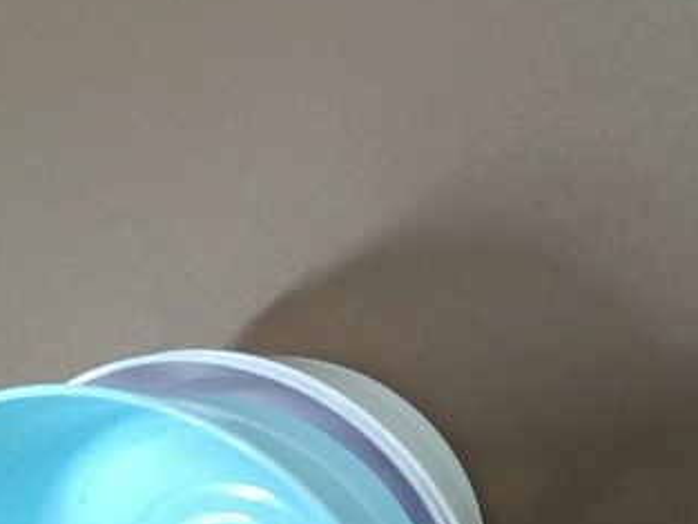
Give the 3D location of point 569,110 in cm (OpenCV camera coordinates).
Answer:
(4.9, -3.4, 19.2)

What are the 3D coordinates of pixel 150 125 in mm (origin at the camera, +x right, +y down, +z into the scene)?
(-48, -33, 229)

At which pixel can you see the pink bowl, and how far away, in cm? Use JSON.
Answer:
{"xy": [415, 496], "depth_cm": 16.0}

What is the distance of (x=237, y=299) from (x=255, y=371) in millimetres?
50

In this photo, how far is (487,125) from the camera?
0.656 ft

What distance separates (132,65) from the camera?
0.229m

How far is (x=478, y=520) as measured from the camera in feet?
0.654

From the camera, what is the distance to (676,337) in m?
0.187

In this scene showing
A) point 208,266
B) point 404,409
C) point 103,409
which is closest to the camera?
point 103,409

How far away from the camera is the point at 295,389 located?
17.1 centimetres

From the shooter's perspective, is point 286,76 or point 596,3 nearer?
point 596,3

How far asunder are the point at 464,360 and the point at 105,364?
9.8 cm

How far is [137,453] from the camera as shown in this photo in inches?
7.55

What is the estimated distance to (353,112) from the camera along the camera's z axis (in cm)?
21.1

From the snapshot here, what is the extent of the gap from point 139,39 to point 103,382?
8.6 centimetres

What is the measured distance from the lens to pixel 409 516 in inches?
6.36

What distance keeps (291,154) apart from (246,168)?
0.039 ft

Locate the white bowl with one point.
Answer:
[411, 422]

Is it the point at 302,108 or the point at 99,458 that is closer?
the point at 99,458
